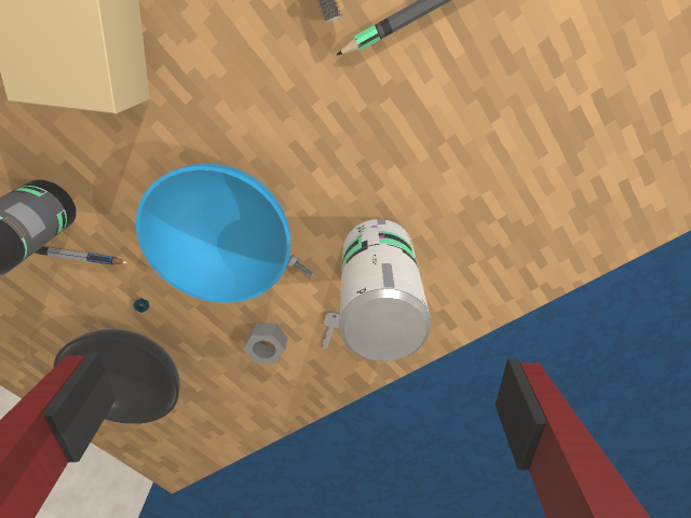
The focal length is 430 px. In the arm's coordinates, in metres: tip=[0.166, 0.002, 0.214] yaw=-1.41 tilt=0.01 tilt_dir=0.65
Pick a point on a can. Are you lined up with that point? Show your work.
Can: pixel (381, 292)
Going straight down, the gripper lands at: (340, 111)
Offset right in the picture ~ 0.031 m
Offset up in the picture ~ -0.094 m
Picture right, in the arm's axes = (cos(yaw), sin(yaw)) = (cos(-1.41), sin(-1.41)) = (0.160, -0.987)
Picture up, in the arm's axes = (-sin(yaw), cos(yaw)) = (0.987, 0.160)
Move = offset right * picture right + offset up * picture up = 0.031 * (0.160, -0.987) + (-0.094) * (0.987, 0.160) = (-0.088, -0.046) m
Goal = tip + move = (0.166, 0.002) + (-0.088, -0.046) = (0.078, -0.044) m
Distance to move = sqrt((-0.088)**2 + (-0.046)**2) = 0.099 m
Lined up (within 0.02 m)? 0.099 >= 0.02, so no
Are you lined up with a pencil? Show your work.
Pencil: pixel (392, 24)
Going straight down, the gripper lands at: (340, 111)
Offset right in the picture ~ 0.037 m
Offset up in the picture ~ 0.063 m
Picture right, in the arm's axes = (cos(yaw), sin(yaw)) = (cos(-1.41), sin(-1.41)) = (0.160, -0.987)
Picture up, in the arm's axes = (-sin(yaw), cos(yaw)) = (0.987, 0.160)
Move = offset right * picture right + offset up * picture up = 0.037 * (0.160, -0.987) + 0.063 * (0.987, 0.160) = (0.068, -0.026) m
Goal = tip + move = (0.166, 0.002) + (0.068, -0.026) = (0.234, -0.024) m
Distance to move = sqrt(0.068**2 + (-0.026)**2) = 0.073 m
Lined up (within 0.02 m)? 0.073 >= 0.02, so no
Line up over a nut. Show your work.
Nut: pixel (261, 349)
Going straight down, the gripper lands at: (340, 111)
Offset right in the picture ~ -0.085 m
Offset up in the picture ~ -0.249 m
Picture right, in the arm's axes = (cos(yaw), sin(yaw)) = (cos(-1.41), sin(-1.41)) = (0.160, -0.987)
Picture up, in the arm's axes = (-sin(yaw), cos(yaw)) = (0.987, 0.160)
Move = offset right * picture right + offset up * picture up = -0.085 * (0.160, -0.987) + (-0.249) * (0.987, 0.160) = (-0.259, 0.044) m
Goal = tip + move = (0.166, 0.002) + (-0.259, 0.044) = (-0.093, 0.046) m
Distance to move = sqrt((-0.259)**2 + 0.044**2) = 0.263 m
Lined up to begin with (within 0.02 m)? 0.263 >= 0.02, so no
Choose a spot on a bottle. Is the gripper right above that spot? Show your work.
Bottle: pixel (31, 220)
Going straight down, the gripper lands at: (340, 111)
Offset right in the picture ~ -0.246 m
Offset up in the picture ~ -0.077 m
Picture right, in the arm's axes = (cos(yaw), sin(yaw)) = (cos(-1.41), sin(-1.41)) = (0.160, -0.987)
Picture up, in the arm's axes = (-sin(yaw), cos(yaw)) = (0.987, 0.160)
Move = offset right * picture right + offset up * picture up = -0.246 * (0.160, -0.987) + (-0.077) * (0.987, 0.160) = (-0.115, 0.230) m
Goal = tip + move = (0.166, 0.002) + (-0.115, 0.230) = (0.051, 0.232) m
Distance to move = sqrt((-0.115)**2 + 0.230**2) = 0.257 m
Lined up (within 0.02 m)? 0.257 >= 0.02, so no
